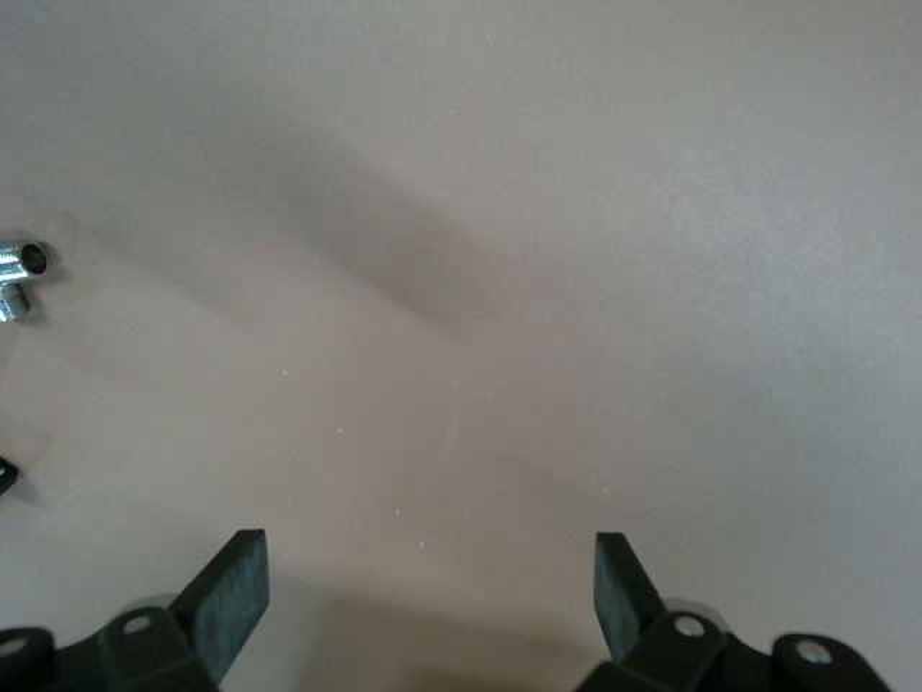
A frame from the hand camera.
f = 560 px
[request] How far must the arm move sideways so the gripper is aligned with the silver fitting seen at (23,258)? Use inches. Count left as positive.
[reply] 7.7
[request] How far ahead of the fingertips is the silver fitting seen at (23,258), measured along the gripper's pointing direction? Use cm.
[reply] 10.3
